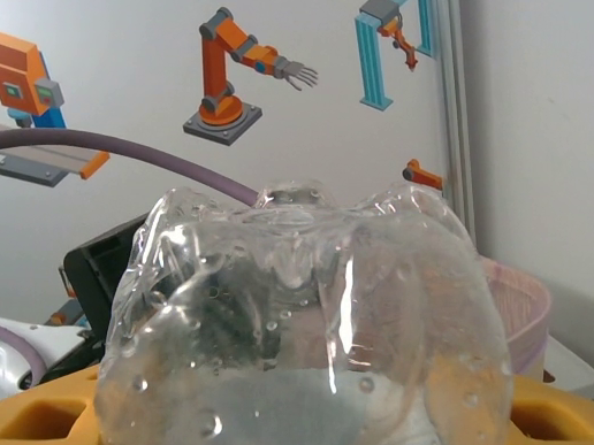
**Question:** depth of the point at (471, 151)
A: 0.842 m
B: 1.480 m
C: 2.600 m
D: 0.479 m
**Answer:** A

**Question:** The point at (355, 325) closer than 0.038 m to the lens?
A: No
B: Yes
**Answer:** A

**Question:** How far does the point at (134, 22) lie from the point of view of this shot?
A: 0.899 m
B: 0.632 m
C: 1.279 m
**Answer:** B

**Question:** From where this photo was taken, how far away is the point at (75, 93)?
A: 0.632 m
B: 0.392 m
**Answer:** A

**Question:** Who's closer to the camera, the point at (426, 75) or the point at (12, 256)?
A: the point at (426, 75)
B: the point at (12, 256)
**Answer:** B

**Question:** the depth at the point at (53, 415)?
A: 0.037 m
B: 0.010 m
C: 0.019 m
D: 0.072 m
**Answer:** D

**Question:** How long would a straight line from the point at (53, 415) to the point at (75, 93) be?
A: 0.659 m
B: 1.111 m
**Answer:** A

